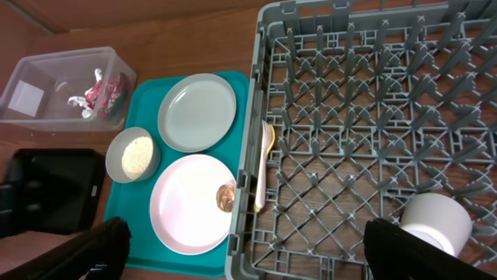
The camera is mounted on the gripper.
side-to-side offset of the white cup at pixel x=435, y=222 from fingertips
Roughly is fine. Right: 217 millimetres.
Guess how far the white cup at pixel x=435, y=222 is from the lens. Roughly is fine. 288 millimetres.
